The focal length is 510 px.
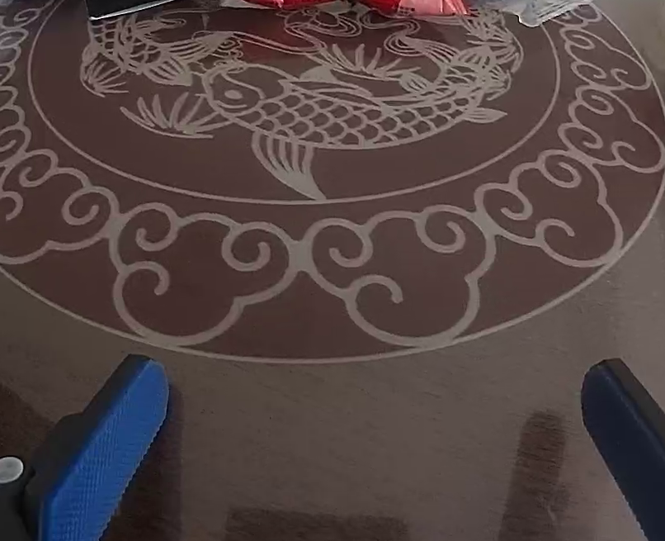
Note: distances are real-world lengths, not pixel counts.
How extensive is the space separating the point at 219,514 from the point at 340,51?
17.4cm

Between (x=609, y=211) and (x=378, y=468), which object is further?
(x=609, y=211)

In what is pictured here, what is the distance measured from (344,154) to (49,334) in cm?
10.8

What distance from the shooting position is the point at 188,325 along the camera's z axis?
13.1 cm

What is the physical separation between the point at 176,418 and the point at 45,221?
79 millimetres

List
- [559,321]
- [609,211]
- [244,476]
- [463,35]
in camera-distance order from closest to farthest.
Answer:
1. [244,476]
2. [559,321]
3. [609,211]
4. [463,35]

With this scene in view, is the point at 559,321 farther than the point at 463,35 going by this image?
No

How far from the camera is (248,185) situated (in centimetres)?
15.6

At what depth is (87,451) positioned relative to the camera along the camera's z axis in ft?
0.262

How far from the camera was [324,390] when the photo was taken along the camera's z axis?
0.403ft

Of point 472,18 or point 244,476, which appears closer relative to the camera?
point 244,476

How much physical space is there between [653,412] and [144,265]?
5.22 inches

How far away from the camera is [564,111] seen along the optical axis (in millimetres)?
183

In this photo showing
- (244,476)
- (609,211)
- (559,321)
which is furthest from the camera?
(609,211)

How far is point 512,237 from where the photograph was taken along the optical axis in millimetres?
149

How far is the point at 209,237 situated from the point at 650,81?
216mm

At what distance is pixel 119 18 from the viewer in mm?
210

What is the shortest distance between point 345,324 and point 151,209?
0.070 m

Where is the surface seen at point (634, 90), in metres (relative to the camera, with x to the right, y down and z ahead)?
(0.141, -0.082, 0.196)

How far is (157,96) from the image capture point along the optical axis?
17.8 cm

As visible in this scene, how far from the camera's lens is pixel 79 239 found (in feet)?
0.469

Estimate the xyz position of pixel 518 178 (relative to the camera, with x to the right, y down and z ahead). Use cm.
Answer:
(6.3, -3.0, 16.2)

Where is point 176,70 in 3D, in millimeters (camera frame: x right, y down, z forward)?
(-64, -79, 186)
